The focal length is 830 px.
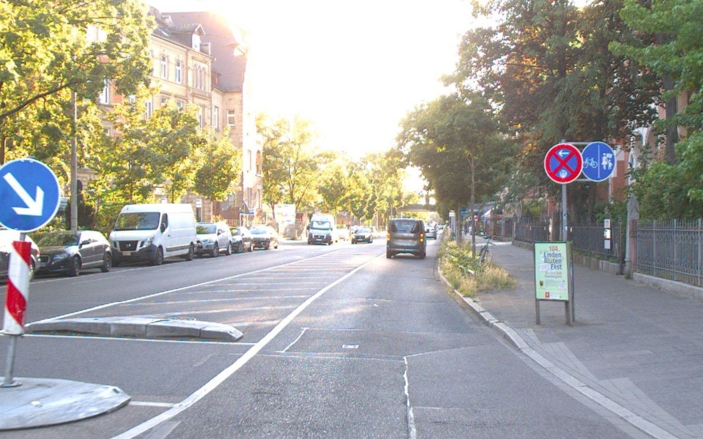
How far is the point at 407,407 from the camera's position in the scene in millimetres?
7731

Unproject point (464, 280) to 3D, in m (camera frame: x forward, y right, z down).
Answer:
(20.41, 2.81, 1.45)

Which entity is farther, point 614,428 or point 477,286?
point 477,286

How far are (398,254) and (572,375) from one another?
30683 millimetres

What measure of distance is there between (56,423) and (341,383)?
127 inches

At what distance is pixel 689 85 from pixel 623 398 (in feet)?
33.7

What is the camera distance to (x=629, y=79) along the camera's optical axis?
27.1 meters

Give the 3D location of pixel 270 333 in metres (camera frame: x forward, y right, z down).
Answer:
(12.68, -1.23, 1.65)

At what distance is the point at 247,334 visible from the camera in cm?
1266

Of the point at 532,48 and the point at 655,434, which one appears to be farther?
the point at 532,48

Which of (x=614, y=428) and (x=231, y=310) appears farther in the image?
(x=231, y=310)

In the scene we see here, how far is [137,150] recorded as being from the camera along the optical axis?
38.2 meters

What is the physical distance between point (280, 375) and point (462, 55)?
866 inches

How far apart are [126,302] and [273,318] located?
4454 millimetres

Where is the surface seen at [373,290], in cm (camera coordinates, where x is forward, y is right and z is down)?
(2181, 59, 179)

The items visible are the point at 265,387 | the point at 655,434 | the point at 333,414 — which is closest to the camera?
the point at 655,434

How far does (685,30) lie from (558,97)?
9.33m

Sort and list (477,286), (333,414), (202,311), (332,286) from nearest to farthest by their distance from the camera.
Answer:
(333,414), (202,311), (477,286), (332,286)

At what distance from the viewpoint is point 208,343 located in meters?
11.4

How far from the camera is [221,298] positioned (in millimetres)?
18241

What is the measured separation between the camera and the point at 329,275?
1083 inches

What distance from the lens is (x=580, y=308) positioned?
15.4 m

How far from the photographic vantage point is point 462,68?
26.1 metres
